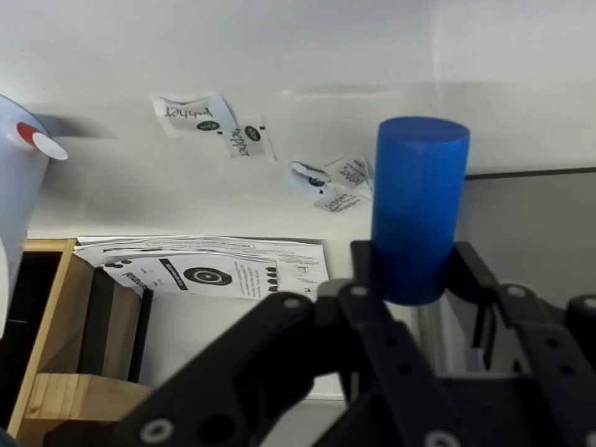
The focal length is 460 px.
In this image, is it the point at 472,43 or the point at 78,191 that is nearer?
the point at 472,43

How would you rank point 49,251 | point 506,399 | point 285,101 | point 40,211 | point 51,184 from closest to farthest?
point 506,399 < point 285,101 < point 51,184 < point 40,211 < point 49,251

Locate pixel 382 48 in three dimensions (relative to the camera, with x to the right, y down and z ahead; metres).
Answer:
(0.036, -0.073, 0.189)

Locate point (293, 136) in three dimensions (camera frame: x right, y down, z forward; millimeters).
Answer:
(-2, -47, 248)

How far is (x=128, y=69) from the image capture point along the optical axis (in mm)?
213

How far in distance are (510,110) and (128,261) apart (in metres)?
0.319

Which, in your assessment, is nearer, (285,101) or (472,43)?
(472,43)

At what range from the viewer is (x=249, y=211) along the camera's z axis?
32.9cm

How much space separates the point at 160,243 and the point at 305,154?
0.174 meters

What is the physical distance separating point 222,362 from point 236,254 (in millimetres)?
289

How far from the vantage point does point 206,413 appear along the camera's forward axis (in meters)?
0.085

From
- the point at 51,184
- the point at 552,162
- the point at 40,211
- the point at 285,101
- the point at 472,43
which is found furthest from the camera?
the point at 40,211

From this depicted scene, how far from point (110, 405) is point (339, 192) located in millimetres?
234

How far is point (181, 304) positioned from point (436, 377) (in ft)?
1.400

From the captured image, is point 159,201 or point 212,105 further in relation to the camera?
point 159,201

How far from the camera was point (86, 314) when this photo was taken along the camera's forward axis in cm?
38.4

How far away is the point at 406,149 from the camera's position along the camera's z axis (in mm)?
136

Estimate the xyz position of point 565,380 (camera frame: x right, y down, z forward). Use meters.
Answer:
(0.050, 0.029, 0.082)

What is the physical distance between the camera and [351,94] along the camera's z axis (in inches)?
8.46

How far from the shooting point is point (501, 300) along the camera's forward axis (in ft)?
0.394

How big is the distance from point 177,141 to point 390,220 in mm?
155

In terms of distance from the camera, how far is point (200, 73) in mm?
212

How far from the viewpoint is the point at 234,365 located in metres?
0.096
